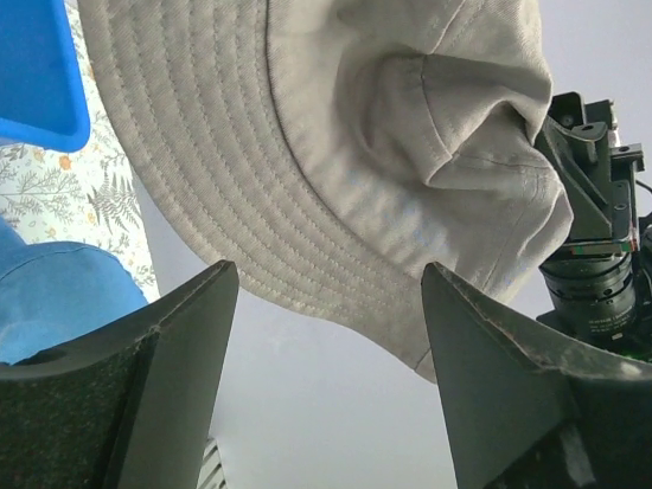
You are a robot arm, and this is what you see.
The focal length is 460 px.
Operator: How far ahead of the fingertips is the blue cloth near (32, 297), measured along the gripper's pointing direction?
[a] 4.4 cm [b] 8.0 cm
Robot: [a]
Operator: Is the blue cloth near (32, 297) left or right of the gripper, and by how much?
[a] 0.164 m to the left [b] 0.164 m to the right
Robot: [a]
